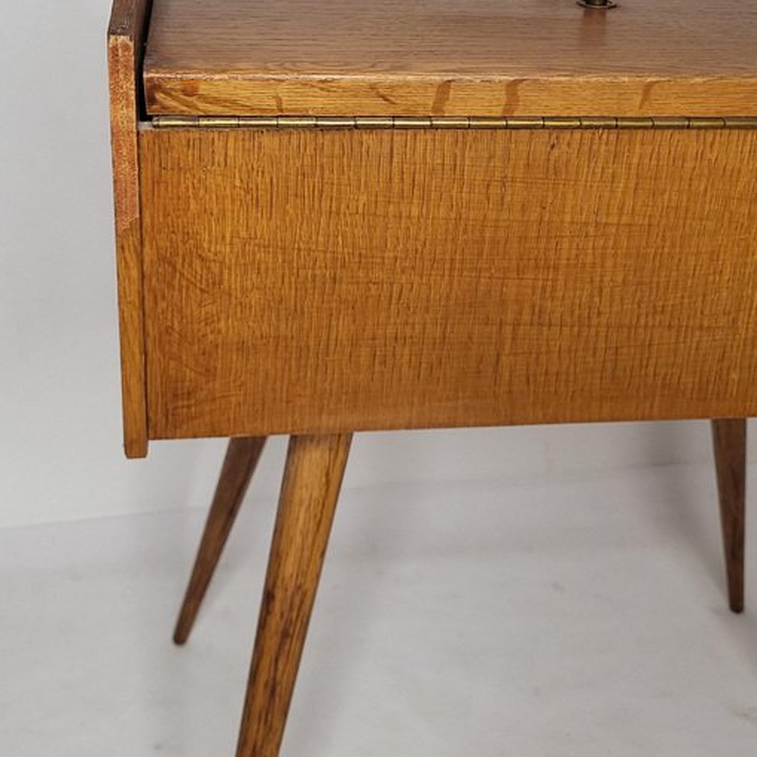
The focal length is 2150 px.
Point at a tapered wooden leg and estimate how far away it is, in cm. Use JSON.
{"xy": [219, 524], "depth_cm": 139.0}
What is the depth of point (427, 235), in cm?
102.6
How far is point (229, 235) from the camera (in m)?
1.01
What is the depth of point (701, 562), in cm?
156.7
